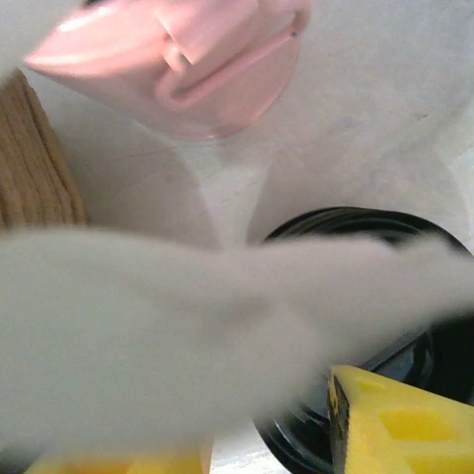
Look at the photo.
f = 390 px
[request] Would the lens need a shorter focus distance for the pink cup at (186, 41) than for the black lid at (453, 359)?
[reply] Yes.
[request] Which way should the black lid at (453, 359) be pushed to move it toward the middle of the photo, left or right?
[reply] Left.
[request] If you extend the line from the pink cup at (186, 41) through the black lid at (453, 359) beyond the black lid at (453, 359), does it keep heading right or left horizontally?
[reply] Right.
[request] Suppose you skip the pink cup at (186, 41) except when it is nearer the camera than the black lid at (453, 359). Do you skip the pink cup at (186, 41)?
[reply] No.
